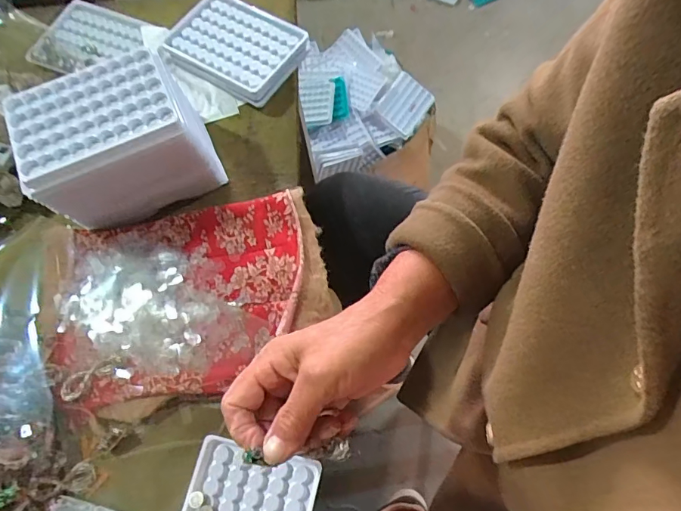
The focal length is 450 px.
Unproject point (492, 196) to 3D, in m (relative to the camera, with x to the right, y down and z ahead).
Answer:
(0.109, -0.042, 0.320)

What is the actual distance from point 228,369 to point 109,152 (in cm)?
18.6

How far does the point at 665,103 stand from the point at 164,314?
35.0 cm

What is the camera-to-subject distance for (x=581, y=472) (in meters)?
0.227

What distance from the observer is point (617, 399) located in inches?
8.19

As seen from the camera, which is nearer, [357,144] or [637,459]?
[637,459]

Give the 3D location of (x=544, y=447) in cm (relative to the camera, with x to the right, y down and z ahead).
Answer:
(10.8, 10.1, 22.7)

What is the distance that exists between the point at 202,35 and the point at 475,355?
42.5 cm

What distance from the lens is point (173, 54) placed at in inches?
18.83

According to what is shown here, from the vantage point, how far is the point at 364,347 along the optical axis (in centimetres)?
26.7

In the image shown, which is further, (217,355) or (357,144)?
(357,144)

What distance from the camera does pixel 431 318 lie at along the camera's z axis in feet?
1.012

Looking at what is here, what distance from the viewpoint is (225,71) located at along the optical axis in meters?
0.463

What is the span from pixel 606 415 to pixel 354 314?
0.146 metres

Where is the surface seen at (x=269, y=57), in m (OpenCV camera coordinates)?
(-0.071, -0.199, 0.465)

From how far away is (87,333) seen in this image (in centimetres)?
36.9

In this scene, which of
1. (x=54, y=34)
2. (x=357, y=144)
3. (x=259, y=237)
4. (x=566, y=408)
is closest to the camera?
(x=566, y=408)

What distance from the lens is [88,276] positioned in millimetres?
385

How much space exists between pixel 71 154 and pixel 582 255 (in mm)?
351

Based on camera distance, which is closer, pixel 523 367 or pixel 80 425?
pixel 523 367

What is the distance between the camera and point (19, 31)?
48.2 cm

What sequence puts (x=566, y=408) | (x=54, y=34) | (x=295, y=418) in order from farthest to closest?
1. (x=54, y=34)
2. (x=295, y=418)
3. (x=566, y=408)

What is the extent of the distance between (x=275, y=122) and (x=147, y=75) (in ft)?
0.421
